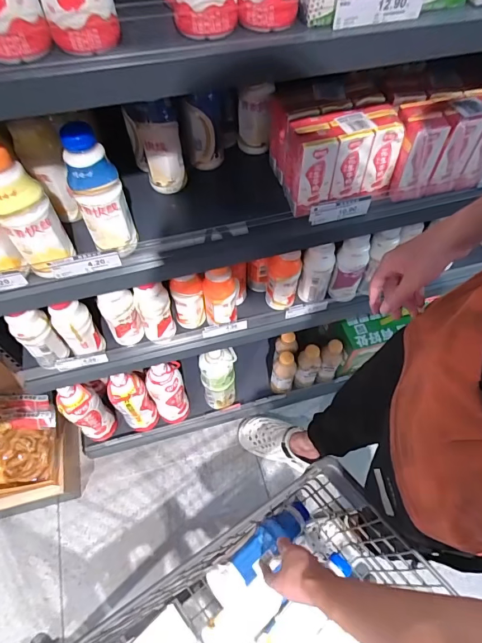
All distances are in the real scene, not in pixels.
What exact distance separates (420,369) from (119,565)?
1.051 metres

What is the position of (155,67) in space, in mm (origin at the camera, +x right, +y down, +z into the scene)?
(-85, -250, 387)

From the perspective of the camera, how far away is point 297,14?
0.405m

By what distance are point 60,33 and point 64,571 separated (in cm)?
122.8

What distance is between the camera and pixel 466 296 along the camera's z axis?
0.443 metres

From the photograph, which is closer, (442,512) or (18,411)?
(442,512)

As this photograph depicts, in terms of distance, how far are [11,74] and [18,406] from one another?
35.26 inches

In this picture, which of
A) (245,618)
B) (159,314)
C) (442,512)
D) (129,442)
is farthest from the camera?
(129,442)

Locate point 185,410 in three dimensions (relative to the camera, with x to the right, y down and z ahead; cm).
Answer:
(-15.7, 25.2, 111.9)

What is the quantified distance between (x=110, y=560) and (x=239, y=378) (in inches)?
24.30

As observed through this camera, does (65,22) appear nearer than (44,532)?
Yes

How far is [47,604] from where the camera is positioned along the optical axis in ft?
3.396

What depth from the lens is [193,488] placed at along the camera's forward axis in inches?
46.72

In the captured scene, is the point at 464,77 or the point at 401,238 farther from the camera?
the point at 401,238

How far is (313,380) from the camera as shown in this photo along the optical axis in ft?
3.890

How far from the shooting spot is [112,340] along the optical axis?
844 mm

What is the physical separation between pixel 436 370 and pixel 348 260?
17.61 inches

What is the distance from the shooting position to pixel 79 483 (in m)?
1.200

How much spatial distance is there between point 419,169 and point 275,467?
0.924 m

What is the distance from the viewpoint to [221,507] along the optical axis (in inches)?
45.88

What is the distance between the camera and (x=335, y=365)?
3.715ft

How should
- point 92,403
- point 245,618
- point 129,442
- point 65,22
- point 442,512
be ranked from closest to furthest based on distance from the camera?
point 65,22
point 442,512
point 245,618
point 92,403
point 129,442

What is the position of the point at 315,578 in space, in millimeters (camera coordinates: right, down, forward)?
(86, 298, 455)
